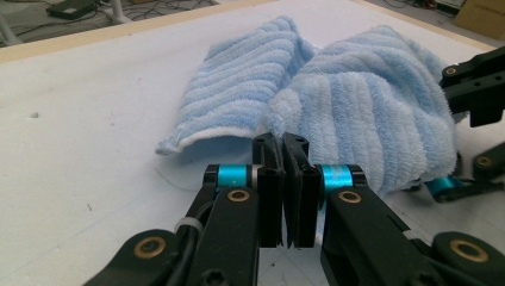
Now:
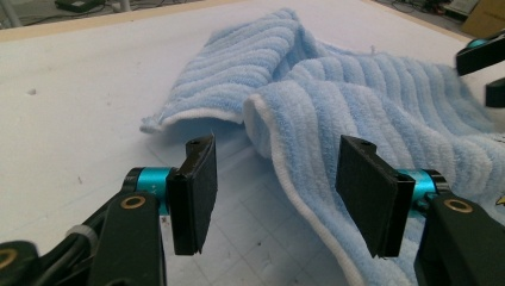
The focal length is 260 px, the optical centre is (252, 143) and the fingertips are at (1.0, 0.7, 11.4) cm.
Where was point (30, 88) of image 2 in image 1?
[32, 112]
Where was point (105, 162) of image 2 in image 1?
[113, 186]
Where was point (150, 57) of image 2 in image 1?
[150, 73]
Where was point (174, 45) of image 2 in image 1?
[173, 59]
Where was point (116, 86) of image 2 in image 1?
[118, 105]
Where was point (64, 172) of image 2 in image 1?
[73, 199]
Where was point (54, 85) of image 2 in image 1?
[56, 106]
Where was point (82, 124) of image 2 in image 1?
[88, 147]
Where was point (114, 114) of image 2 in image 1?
[119, 135]
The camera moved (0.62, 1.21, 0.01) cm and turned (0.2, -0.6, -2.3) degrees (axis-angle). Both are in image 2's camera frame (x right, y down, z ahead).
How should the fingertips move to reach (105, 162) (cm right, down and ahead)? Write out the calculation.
In image 1: (113, 186)
Lens distortion: small
Corrected for the turn = (113, 186) rotated by (-0.2, 0.6, 2.3) degrees = (115, 181)
Parallax in y = 181 - 162 = 19 px
Pixels from centre = 181 - 143 = 38 px
Depth = (focal length · move down - pixels from centre · move ahead) / parallax = (260 · 1.21 - 38 · 0.01) / 19 = (314.6 - 0.38) / 19 = 314.22 / 19 = 16.5 cm
Right of the camera = (x - centre x) · depth / focal length = (105 - 252) · 16.5 / 260 = -9.3 cm
Down from the camera = (y - centre y) · depth / focal length = (162 - 143) · 16.5 / 260 = 1.2 cm
Offset = (right, down, depth) - fingertips = (-9.3, 1.2, 16.5) - (1.0, 0.7, 11.4) = (-10.3, 0.5, 5.1) cm
Is that point where the fingertips would close? no
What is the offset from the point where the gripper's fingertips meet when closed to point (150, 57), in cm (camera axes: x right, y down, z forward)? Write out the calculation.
In image 1: (150, 73)
Lens distortion: small
Corrected for the turn = (150, 73) rotated by (-0.2, 0.6, 2.3) degrees = (156, 70)
Parallax in y = 70 - 57 = 13 px
Pixels from centre = 70 - 143 = -73 px
Depth = (focal length · move down - pixels from centre · move ahead) / parallax = (260 · 1.21 - (-73) · 0.01) / 13 = (314.6 - (-0.73)) / 13 = 315.33 / 13 = 24.3 cm
Right of the camera = (x - centre x) · depth / focal length = (150 - 252) · 24.3 / 260 = -9.5 cm
Down from the camera = (y - centre y) · depth / focal length = (57 - 143) · 24.3 / 260 = -8.0 cm
Offset = (right, down, depth) - fingertips = (-9.5, -8.0, 24.3) - (1.0, 0.7, 11.4) = (-10.5, -8.7, 12.9) cm
Is that point where the fingertips would close? no
